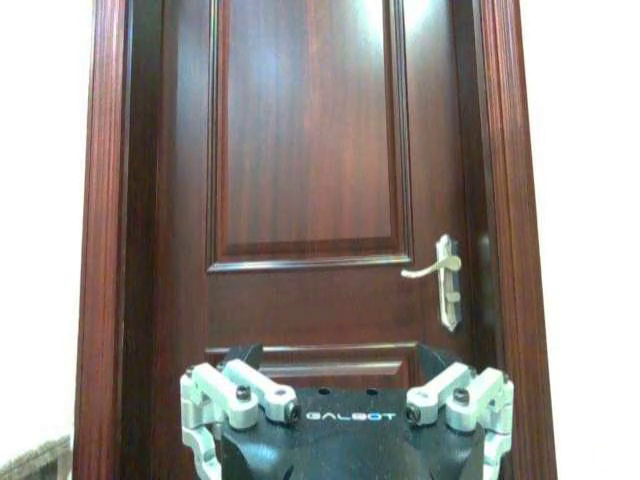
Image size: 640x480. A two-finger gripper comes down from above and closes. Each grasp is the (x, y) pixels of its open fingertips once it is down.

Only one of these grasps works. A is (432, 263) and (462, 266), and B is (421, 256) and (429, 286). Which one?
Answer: B

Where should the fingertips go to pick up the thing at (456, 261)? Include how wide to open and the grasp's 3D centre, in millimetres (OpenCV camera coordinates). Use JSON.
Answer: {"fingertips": [[426, 258], [429, 280]], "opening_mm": 33, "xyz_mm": [199, 41, 640]}

